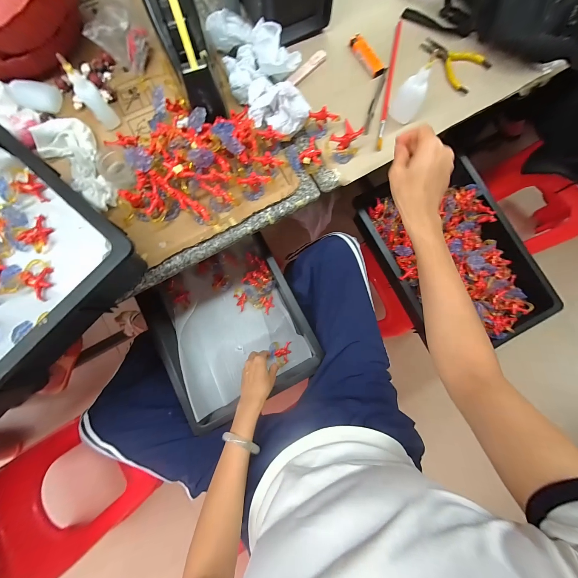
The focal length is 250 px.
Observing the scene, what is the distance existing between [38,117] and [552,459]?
0.781 metres

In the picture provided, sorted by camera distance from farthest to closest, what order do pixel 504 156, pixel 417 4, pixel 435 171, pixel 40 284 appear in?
pixel 504 156 → pixel 417 4 → pixel 40 284 → pixel 435 171

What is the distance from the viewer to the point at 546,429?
227mm

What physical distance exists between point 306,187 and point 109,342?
1076mm

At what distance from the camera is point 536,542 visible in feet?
0.544

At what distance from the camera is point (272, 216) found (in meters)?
0.414

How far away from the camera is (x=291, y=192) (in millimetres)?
412

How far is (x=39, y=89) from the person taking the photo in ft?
1.357

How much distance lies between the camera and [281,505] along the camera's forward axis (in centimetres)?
29.6

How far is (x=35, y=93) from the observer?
0.411 m

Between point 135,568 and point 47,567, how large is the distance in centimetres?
154.7

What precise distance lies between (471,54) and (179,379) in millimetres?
843

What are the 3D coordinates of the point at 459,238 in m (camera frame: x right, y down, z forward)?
(0.369, -0.110, 0.532)

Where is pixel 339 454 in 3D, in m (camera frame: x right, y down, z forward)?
(0.074, 0.244, 0.364)

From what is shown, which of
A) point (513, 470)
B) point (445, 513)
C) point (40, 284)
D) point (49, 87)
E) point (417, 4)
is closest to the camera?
point (445, 513)

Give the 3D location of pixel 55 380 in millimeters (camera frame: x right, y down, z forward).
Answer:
(-870, 343, 921)

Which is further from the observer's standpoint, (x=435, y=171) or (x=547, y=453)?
(x=435, y=171)

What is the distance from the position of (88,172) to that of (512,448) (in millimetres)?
640

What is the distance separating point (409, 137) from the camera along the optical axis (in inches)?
13.43

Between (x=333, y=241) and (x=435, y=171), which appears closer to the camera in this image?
(x=435, y=171)

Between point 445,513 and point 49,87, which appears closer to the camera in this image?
point 445,513

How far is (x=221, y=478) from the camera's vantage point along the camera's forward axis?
14.67 inches

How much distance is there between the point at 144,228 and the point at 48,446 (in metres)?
0.822
